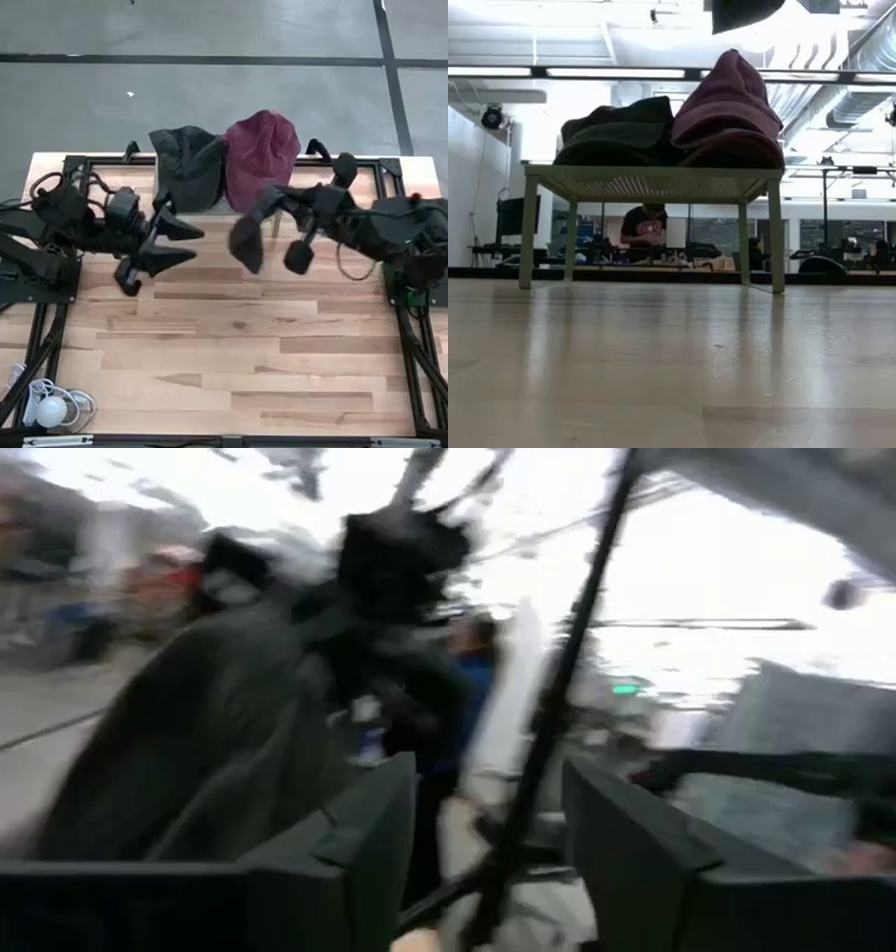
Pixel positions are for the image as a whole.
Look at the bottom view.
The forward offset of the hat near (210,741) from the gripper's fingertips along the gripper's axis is 2.7 in.
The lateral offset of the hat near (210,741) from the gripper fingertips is 4.2 in left.
